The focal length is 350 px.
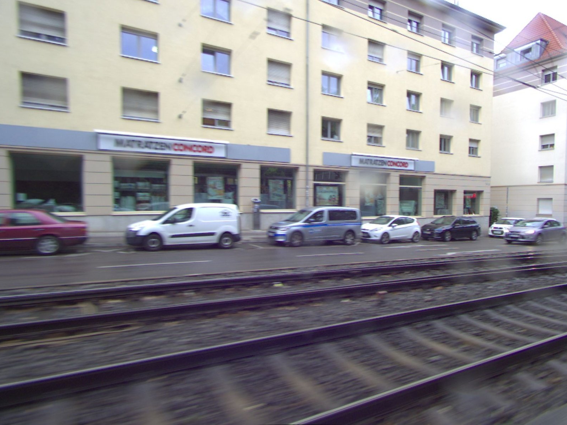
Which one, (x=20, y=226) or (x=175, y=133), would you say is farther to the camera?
(x=175, y=133)

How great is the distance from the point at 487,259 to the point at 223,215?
9537 millimetres

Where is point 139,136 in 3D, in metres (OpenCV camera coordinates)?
(-6.88, -3.48, 17.14)

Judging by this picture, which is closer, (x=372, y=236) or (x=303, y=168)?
(x=372, y=236)

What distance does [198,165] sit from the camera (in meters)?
41.3

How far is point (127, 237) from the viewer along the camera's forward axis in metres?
12.7

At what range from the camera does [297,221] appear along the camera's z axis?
15.8 metres

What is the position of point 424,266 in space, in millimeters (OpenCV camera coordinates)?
(3758, 1380, 9077)

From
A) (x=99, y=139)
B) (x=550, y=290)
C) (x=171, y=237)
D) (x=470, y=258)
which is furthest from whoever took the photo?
(x=99, y=139)

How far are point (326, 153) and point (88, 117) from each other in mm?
13023

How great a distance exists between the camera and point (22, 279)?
1110 centimetres

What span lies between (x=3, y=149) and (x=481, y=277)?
705 inches

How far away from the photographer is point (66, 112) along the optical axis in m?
15.9

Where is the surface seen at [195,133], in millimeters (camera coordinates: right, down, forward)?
(-4561, -3949, 18442)

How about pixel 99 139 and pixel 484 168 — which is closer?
pixel 99 139

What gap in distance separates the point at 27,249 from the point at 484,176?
106ft

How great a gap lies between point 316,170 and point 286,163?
1.97 m

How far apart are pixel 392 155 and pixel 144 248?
18696 millimetres

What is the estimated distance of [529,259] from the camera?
436 inches

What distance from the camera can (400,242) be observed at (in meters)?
16.3

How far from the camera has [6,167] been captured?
15233mm

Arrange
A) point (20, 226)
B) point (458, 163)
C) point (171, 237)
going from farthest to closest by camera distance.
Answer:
point (458, 163) > point (171, 237) > point (20, 226)

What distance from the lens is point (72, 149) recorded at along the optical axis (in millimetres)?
16262
